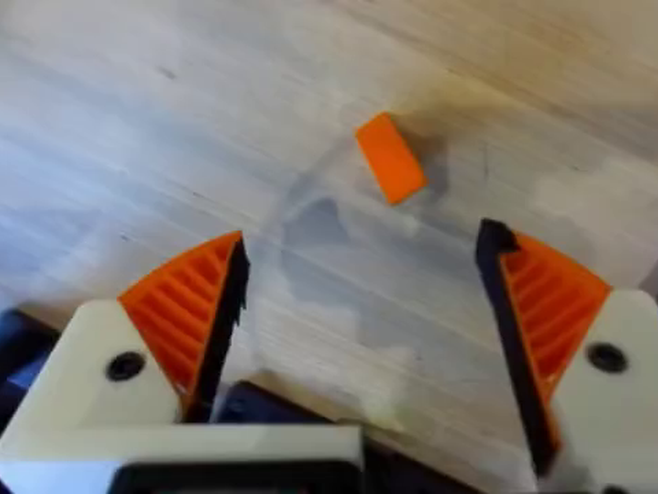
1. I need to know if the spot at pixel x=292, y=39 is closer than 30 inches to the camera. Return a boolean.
true
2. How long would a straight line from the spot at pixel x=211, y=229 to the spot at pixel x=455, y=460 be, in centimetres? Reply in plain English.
distance from the spot at pixel x=211, y=229 to the spot at pixel x=455, y=460 is roughly 22.9 centimetres
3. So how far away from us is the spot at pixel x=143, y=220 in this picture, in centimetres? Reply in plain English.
The spot at pixel x=143, y=220 appears at a camera distance of 34.1 centimetres.
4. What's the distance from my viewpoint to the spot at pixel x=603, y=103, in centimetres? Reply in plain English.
From where the picture was taken, the spot at pixel x=603, y=103 is about 29.0 centimetres away.
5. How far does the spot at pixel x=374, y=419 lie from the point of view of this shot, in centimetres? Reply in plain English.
The camera sees the spot at pixel x=374, y=419 at a depth of 34.5 centimetres.
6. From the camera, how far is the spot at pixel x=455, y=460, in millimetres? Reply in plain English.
From the viewpoint of this photo, the spot at pixel x=455, y=460 is 344 millimetres away.
